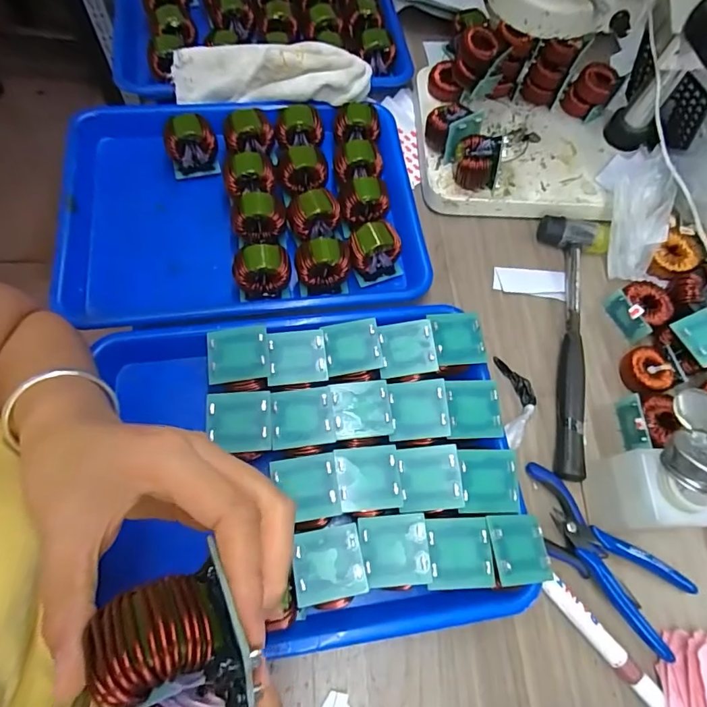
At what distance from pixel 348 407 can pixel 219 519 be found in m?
0.203

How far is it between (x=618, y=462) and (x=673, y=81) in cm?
37.8

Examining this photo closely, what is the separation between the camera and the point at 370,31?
53.3 centimetres

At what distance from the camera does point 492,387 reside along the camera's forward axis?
1.220 ft

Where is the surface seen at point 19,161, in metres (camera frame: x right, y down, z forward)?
(-1.282, -0.736, 1.798)

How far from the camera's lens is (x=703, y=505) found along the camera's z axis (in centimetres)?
30.7

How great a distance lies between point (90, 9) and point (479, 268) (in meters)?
1.466

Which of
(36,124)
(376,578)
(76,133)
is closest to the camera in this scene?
(376,578)

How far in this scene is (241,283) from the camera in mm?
407

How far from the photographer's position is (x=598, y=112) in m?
0.537

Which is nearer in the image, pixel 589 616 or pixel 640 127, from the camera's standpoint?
pixel 589 616

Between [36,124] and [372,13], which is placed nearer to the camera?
[372,13]

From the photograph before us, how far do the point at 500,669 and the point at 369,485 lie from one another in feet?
0.535

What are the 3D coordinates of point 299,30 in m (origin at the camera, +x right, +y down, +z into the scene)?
(-0.064, -0.385, 0.558)

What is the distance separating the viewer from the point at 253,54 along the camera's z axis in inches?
19.61

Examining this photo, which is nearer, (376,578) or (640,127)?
(376,578)

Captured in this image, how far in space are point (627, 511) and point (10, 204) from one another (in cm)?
234.2

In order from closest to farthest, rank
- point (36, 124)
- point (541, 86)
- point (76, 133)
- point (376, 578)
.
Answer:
point (376, 578) → point (76, 133) → point (541, 86) → point (36, 124)

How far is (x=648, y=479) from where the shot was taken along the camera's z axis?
326mm

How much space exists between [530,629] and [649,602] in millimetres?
107

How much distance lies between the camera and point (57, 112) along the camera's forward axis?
164.1 centimetres

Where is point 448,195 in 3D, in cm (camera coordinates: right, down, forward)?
(9.8, -16.2, 48.1)

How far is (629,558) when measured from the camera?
0.368 meters
